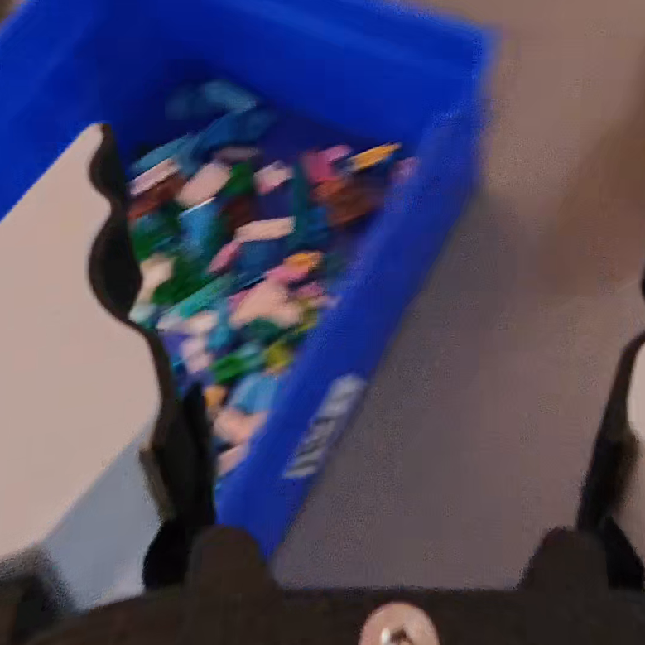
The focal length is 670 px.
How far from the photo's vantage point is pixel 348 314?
0.215 meters

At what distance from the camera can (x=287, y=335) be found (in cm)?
31.5

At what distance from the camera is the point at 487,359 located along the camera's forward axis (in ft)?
0.954

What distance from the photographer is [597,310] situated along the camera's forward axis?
0.279 metres

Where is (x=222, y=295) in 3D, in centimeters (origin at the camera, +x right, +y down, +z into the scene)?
(-4.6, -1.8, 33.4)

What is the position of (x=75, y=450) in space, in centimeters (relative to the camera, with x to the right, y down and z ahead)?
(-2.4, 1.1, 7.5)

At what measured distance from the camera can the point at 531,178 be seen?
30.2 centimetres

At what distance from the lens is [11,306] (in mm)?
90

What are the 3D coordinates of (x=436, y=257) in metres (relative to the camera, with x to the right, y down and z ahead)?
(0.054, -0.032, 0.302)

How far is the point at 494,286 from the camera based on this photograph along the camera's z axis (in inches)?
11.66

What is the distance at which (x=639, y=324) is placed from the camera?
0.272 m

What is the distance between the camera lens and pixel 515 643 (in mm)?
55
